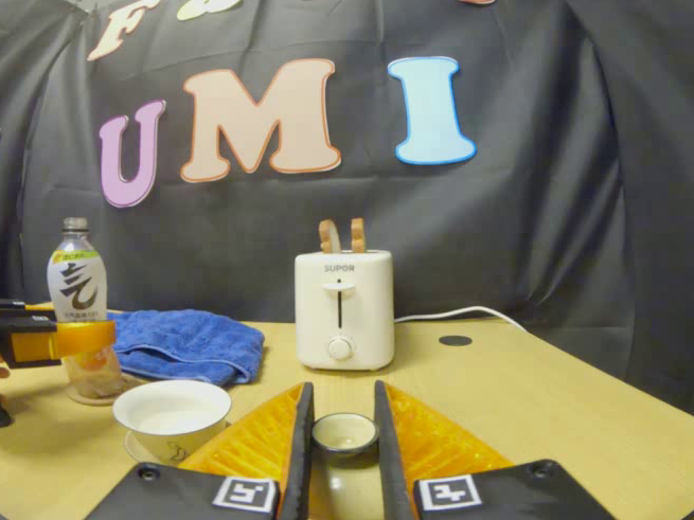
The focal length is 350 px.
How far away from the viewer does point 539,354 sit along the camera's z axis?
0.46 metres

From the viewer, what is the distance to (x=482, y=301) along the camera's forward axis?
2.484 ft

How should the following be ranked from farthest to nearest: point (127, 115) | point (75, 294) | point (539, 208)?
point (127, 115) > point (539, 208) > point (75, 294)

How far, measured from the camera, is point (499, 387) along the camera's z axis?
0.36 metres

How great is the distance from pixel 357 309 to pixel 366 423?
0.33 m

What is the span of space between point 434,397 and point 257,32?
1064 millimetres

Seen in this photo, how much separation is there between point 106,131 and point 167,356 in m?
0.90

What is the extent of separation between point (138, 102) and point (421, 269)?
99.6 cm

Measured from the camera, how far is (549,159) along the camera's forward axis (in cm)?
70.1

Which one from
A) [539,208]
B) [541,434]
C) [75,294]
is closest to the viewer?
[541,434]

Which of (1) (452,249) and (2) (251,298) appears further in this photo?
(2) (251,298)

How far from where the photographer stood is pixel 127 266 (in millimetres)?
843

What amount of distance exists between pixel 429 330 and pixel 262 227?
477 mm

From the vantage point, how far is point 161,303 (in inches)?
33.48

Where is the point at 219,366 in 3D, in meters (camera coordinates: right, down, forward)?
(-0.165, 0.159, 0.400)

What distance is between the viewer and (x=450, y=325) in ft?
2.35

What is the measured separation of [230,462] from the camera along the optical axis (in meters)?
0.08

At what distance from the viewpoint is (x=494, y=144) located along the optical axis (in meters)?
0.72

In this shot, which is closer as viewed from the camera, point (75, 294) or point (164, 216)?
point (75, 294)

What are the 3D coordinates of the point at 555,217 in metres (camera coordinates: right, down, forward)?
(0.507, -0.112, 0.705)

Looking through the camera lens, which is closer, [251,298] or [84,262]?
[84,262]

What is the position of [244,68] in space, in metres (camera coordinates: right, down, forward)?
(-0.281, -0.589, 0.754)

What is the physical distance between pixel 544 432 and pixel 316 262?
366mm
